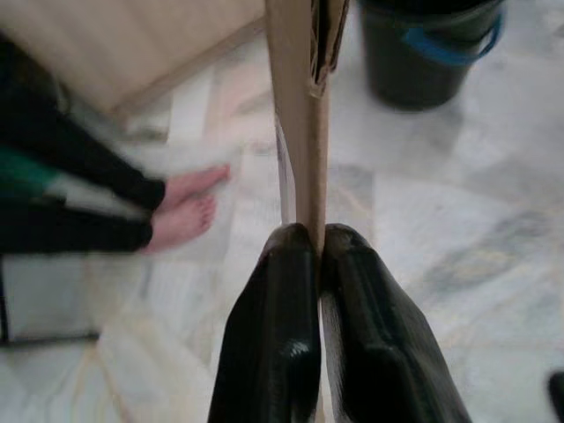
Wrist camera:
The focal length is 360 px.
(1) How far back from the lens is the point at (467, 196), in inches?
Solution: It's roughly 30.3 in from the lens.
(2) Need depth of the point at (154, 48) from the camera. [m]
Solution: Roughly 0.907 m.
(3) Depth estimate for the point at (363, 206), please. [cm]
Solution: I'd say 80.3 cm.
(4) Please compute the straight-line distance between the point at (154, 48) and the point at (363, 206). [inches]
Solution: Around 25.7 in.
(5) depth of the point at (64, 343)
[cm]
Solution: The point at (64, 343) sits about 79.6 cm away.
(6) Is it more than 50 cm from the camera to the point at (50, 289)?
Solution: yes
